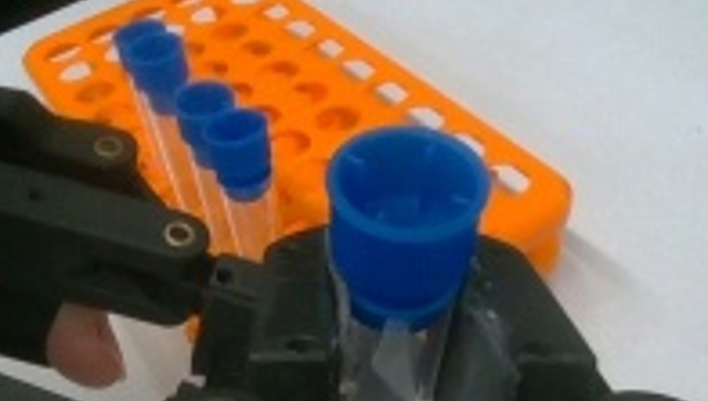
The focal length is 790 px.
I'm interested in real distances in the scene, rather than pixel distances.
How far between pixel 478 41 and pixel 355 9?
0.081m

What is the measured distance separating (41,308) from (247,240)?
6.7cm

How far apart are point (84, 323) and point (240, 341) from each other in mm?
44

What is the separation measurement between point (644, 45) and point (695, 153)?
0.274ft

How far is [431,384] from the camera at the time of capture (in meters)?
0.095

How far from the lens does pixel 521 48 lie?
41.1 cm

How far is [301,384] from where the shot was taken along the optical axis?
7.5cm

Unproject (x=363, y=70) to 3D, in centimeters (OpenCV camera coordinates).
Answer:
(0.3, -5.6, 34.6)

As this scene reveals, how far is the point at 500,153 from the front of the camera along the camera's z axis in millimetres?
276

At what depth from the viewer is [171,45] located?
218mm

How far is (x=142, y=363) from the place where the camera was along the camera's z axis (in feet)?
0.936

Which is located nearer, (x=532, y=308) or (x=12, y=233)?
(x=532, y=308)

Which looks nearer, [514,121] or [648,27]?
[514,121]

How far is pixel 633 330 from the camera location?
274 millimetres

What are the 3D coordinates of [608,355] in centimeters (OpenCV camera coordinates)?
(8.6, 5.3, 26.7)

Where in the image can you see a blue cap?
(406, 218)

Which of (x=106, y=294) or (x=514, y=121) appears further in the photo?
(x=514, y=121)

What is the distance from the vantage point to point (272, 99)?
31.7 centimetres
